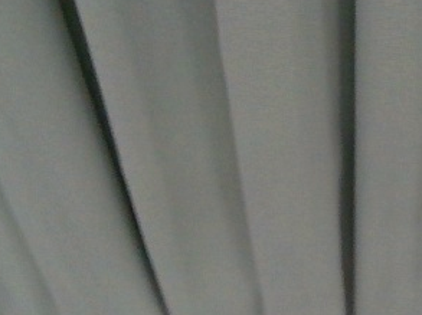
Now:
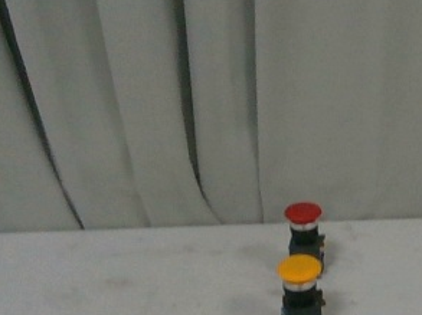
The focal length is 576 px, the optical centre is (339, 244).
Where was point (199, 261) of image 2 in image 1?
out of view
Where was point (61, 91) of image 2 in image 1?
[176, 227]
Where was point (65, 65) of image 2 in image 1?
[183, 196]
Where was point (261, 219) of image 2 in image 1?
out of view
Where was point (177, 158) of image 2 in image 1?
[327, 314]
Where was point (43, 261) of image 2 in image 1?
out of view
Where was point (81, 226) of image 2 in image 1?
out of view
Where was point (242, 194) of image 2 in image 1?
out of view
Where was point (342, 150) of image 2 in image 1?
out of view
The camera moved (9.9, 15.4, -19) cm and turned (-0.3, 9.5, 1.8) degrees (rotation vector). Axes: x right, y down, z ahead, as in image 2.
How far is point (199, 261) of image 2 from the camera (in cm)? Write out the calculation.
In image 1: out of view, so can't triangulate
Estimated depth ≈ 65.4 cm
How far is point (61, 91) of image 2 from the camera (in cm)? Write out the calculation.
In image 1: (176, 227)
Lens distortion: small
Without the rotation = (176, 227) rotated by (0.3, -9.5, -1.8) degrees = (66, 230)
Shift in y = 230 - 91 = 139 px
Pixels from centre = 230 - 244 = -14 px
Depth = (focal length × move down - pixels from centre × move ahead) / shift = (576 × 15.4 - (-14) × (-19)) / 139 = (8870.4 - 266) / 139 = 8604.4 / 139 = 61.9 cm
